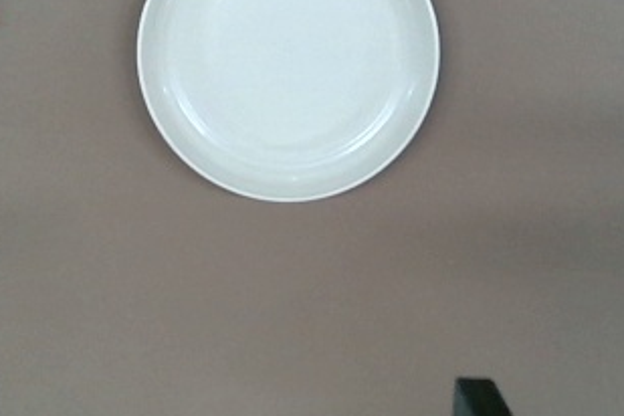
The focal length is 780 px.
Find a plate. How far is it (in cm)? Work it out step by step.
Location: (287, 31)
Edge pixels: (138, 52), (439, 52)
Size in the image = 439 − 138 = 301 px
Real size ≈ 19.8 cm
Distance = focal length × real size / size in the image = 780 × 19.8 / 301 = 51.3 cm
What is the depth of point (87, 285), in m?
0.58
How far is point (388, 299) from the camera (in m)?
0.57
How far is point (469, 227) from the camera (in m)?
0.56
